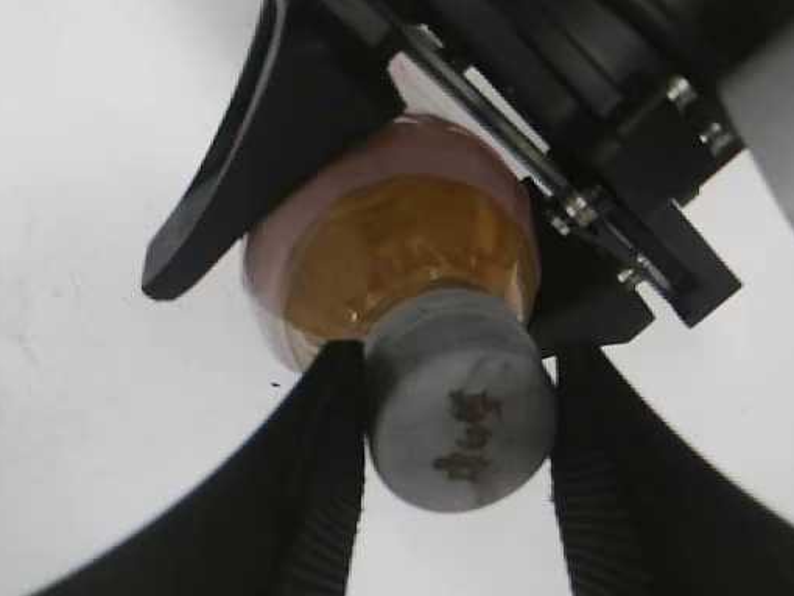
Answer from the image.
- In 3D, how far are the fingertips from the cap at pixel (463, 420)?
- 0.7 in
